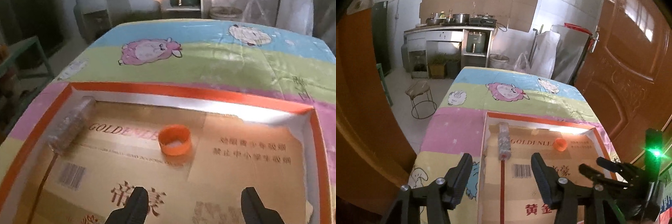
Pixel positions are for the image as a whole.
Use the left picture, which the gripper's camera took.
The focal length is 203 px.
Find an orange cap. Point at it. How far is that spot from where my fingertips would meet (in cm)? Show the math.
Where the fingertips would meet: pixel (198, 194), depth ≈ 12.9 cm
Orange cap: pixel (174, 141), depth ≈ 18.9 cm
Forward = object depth - fingertip depth = 18.9 - 12.9 = 6.0 cm
Right of the fingertips ≈ -2.1 cm
Down from the fingertips ≈ -3.4 cm
Distance = √(forward² + right² + down²) = √(6.0² + (-2.1)² + (-3.4)²) = 7.2 cm
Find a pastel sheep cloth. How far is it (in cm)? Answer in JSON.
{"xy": [233, 68], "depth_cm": 27.7}
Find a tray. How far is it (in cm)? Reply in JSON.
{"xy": [315, 144], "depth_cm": 16.3}
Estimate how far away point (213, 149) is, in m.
0.187
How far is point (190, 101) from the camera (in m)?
0.210
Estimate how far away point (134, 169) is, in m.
0.175
